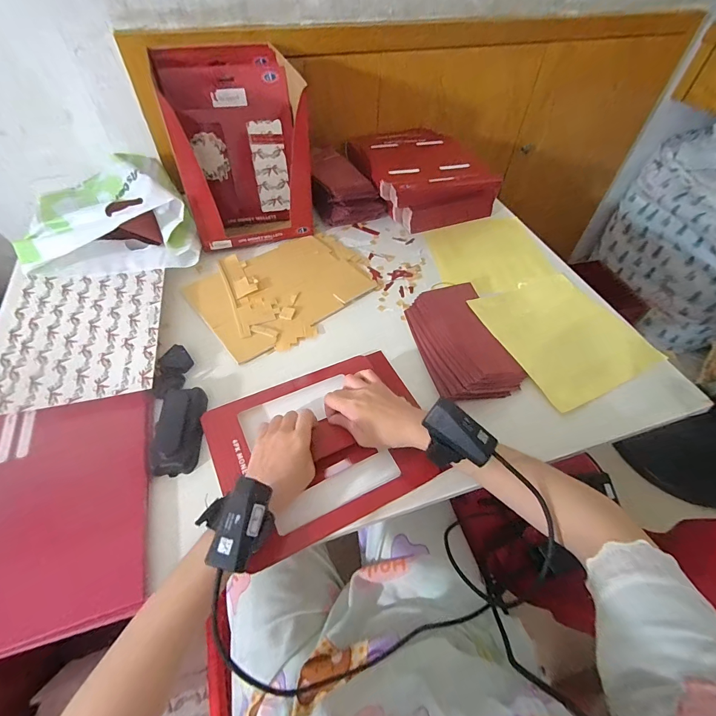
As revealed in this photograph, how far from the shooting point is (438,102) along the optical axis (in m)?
0.83

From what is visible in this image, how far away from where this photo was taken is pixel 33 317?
1.692 ft

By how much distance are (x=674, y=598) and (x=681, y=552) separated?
39.8cm

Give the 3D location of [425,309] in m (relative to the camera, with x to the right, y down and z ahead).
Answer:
(0.103, -0.074, 0.558)

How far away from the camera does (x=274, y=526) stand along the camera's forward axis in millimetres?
377

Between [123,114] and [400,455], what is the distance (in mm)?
766

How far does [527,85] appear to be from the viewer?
901mm

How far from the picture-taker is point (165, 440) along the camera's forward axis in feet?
1.40

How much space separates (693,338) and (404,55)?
1246 millimetres

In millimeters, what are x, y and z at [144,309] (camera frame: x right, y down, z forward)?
(-311, -70, 531)

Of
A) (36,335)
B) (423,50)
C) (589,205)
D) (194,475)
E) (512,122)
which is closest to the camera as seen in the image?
(194,475)

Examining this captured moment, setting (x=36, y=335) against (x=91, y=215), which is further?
(x=91, y=215)

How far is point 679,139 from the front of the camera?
1096 millimetres

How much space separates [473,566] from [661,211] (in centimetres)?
123.8

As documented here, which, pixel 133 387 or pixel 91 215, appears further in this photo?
pixel 91 215

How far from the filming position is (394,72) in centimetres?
76.1

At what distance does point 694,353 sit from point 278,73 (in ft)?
4.80

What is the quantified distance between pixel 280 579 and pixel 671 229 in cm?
141.5

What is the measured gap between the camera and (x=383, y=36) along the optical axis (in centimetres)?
70.3

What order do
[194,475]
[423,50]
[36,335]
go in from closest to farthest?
[194,475] → [36,335] → [423,50]

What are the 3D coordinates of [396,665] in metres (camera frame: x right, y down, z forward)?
(0.040, 0.321, 0.382)

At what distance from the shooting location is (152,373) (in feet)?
1.54

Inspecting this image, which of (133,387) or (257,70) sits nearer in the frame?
(133,387)
